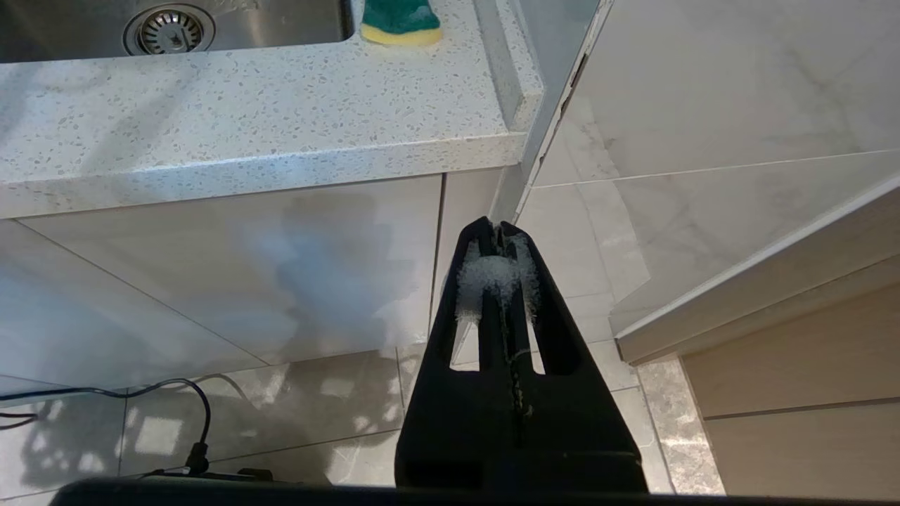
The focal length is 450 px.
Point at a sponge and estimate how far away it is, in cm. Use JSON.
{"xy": [401, 23], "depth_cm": 31.3}
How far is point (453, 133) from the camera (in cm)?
29.7
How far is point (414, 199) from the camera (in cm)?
38.1
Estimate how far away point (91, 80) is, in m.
0.300
